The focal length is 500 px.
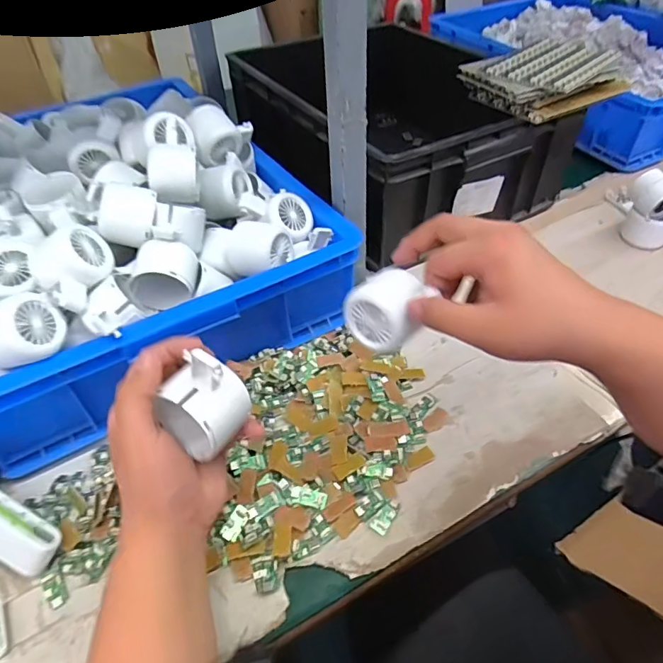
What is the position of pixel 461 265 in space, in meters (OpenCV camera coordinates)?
(0.089, -0.045, 0.341)

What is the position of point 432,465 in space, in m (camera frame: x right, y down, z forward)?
(0.095, 0.126, 0.468)

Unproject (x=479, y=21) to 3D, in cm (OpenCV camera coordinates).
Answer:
(35.0, -73.2, 117.7)

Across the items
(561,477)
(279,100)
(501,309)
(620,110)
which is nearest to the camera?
(501,309)

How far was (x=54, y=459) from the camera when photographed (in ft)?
1.599

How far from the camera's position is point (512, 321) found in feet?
1.063

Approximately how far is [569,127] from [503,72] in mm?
125

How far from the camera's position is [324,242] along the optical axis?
0.540 m

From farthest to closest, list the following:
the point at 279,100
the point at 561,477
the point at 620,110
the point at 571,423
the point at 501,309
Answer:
the point at 620,110 → the point at 279,100 → the point at 561,477 → the point at 571,423 → the point at 501,309

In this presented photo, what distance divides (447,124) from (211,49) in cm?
44.7

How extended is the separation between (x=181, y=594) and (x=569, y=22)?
4.392ft

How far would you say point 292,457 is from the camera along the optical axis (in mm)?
473

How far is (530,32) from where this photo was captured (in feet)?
3.595

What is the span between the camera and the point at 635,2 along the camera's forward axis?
43.99 inches

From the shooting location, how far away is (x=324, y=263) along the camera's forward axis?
516 mm

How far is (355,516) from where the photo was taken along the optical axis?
0.432 m

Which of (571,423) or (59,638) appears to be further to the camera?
(571,423)

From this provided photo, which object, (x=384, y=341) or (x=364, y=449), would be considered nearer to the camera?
(x=384, y=341)

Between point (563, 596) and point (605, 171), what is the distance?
663 mm

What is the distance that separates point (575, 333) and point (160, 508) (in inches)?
11.08

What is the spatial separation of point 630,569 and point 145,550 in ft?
1.693

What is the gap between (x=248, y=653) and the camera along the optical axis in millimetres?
318

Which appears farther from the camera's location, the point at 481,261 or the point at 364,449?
the point at 364,449
